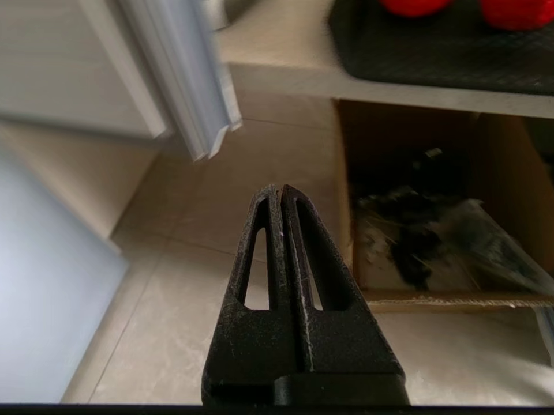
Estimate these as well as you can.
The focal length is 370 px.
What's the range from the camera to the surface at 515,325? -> 108.6 cm
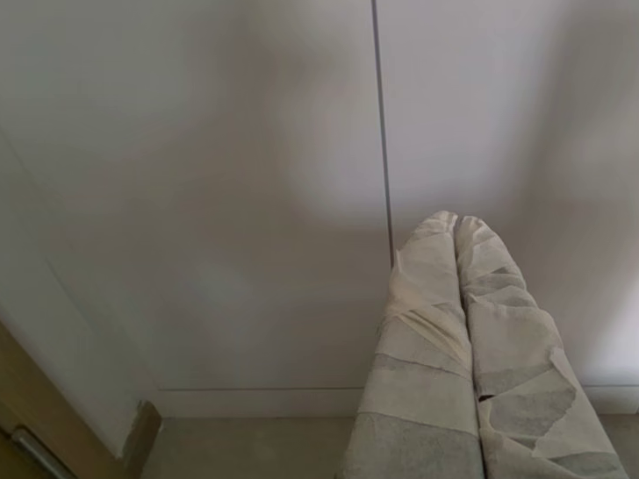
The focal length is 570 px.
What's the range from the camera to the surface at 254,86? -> 65.0 cm
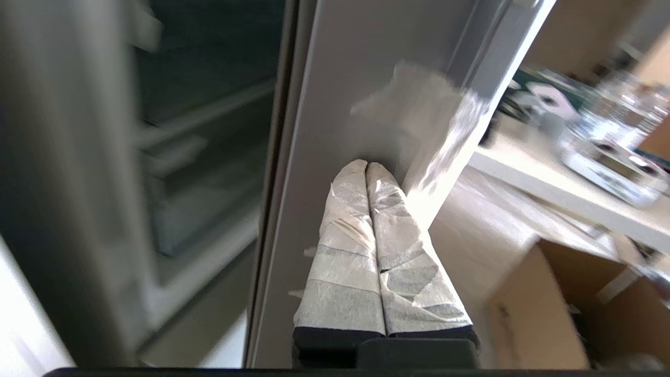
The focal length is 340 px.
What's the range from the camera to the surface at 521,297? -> 122.5 cm
